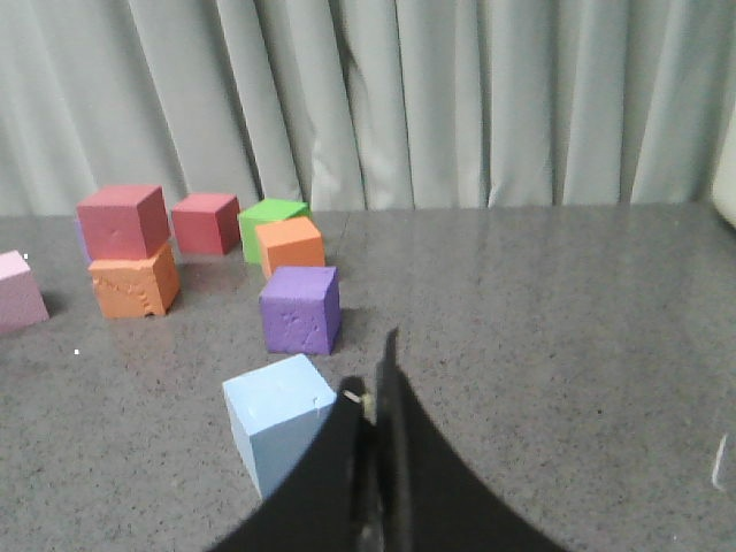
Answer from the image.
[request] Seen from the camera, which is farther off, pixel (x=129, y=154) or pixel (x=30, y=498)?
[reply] Pixel (x=129, y=154).
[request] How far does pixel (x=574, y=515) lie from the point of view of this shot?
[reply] 35.1 cm.
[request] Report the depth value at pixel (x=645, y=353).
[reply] 48.6 cm.
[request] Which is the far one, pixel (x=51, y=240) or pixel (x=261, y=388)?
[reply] Pixel (x=51, y=240).
